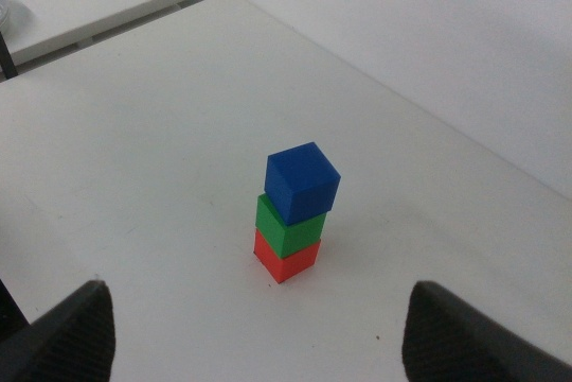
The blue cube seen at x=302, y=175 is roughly 7.1 centimetres across.
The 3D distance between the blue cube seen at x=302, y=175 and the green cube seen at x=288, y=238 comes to 7.5 centimetres.
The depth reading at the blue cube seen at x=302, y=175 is 42.4 centimetres.
